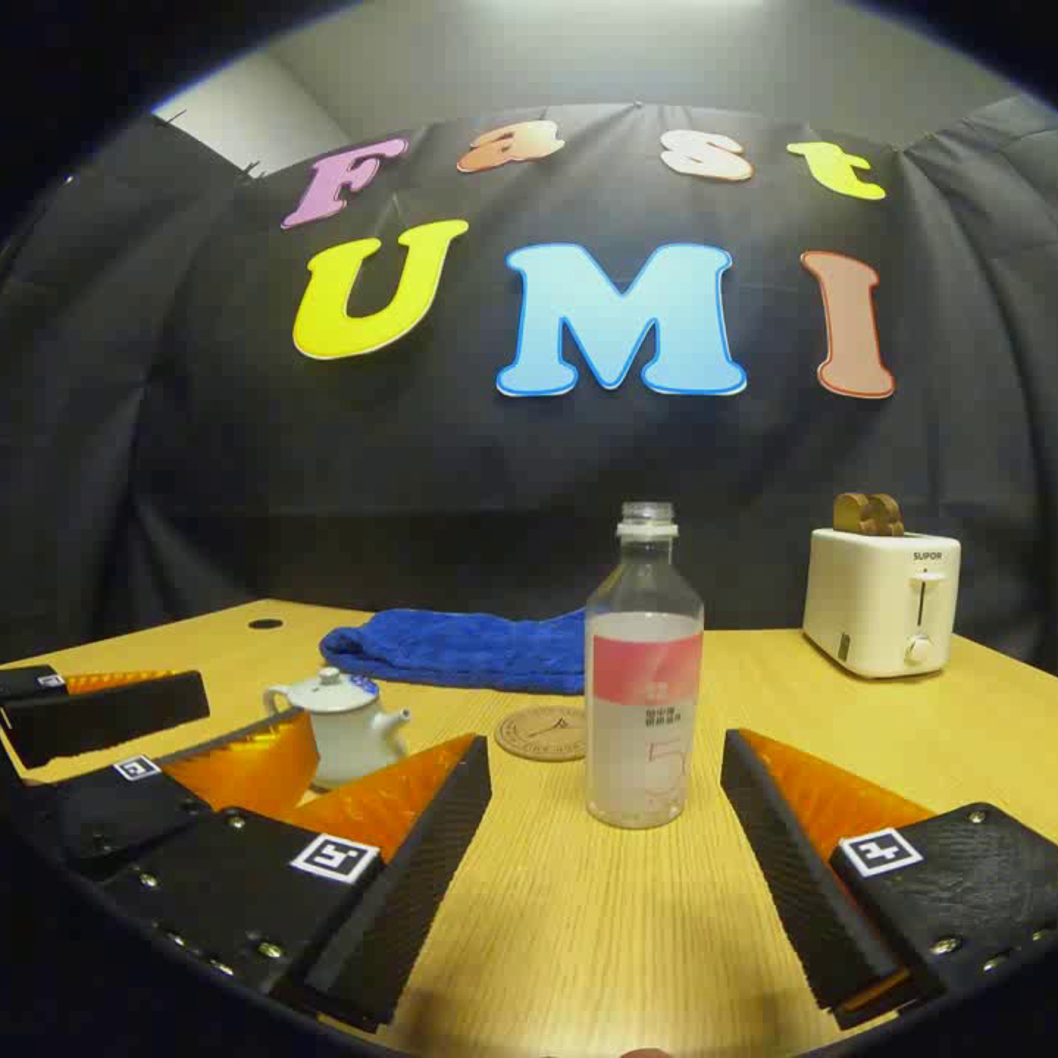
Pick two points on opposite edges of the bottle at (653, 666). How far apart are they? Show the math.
Real size ≈ 5.4 cm
Edge pixels: (585, 666), (701, 666)
Size in pixels = 701 - 585 = 116 px
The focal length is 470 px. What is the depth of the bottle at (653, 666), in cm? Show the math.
Depth = focal length * real size / size in pixels = 470 * 5.4 / 116 = 21.9 cm
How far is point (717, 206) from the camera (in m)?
0.617
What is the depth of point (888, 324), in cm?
59.7
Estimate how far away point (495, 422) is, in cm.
65.3
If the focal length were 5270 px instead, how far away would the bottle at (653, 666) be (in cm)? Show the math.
Depth = focal length * real size / size in pixels = 5270 * 5.4 / 116 = 245.3 cm
